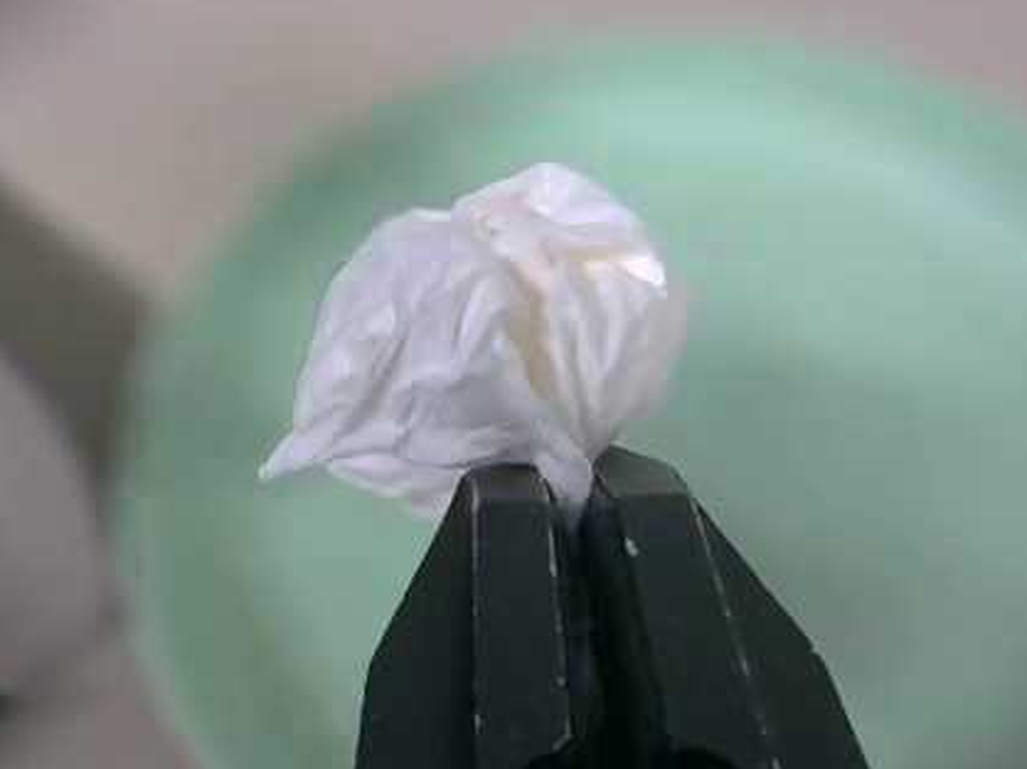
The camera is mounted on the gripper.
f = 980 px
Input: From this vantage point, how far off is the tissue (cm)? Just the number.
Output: 9.4
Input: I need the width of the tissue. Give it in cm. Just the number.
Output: 3.7
